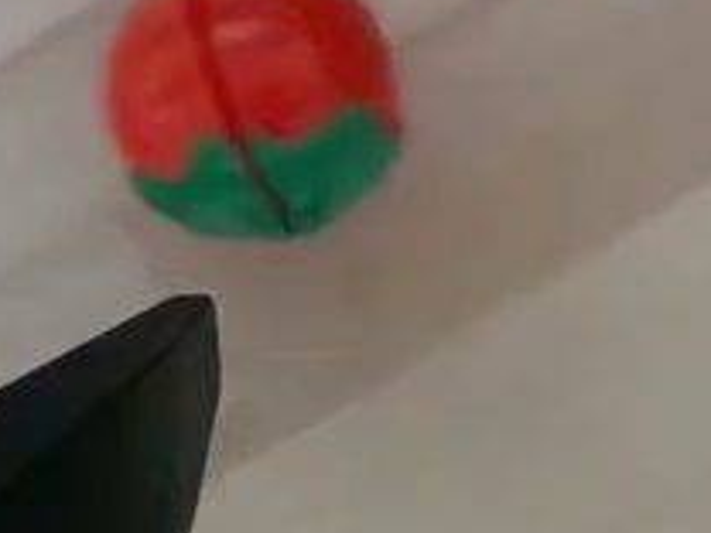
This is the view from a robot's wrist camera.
Please identify which of the point at (22, 326) and the red strawberry at (254, 90) is nearest the camera.

the red strawberry at (254, 90)

Work out how far the red strawberry at (254, 90) is from the point at (52, 432).

67 millimetres

Distance between the point at (569, 158) and the point at (647, 111) please

16 millimetres

How far is the point at (569, 158) from me, looking through this camera?

180 millimetres

Could you estimate how far the point at (275, 18) is from the camera?

139 millimetres

Which is at a greater distance from the camera, the point at (52, 432) or the point at (374, 80)?

the point at (374, 80)

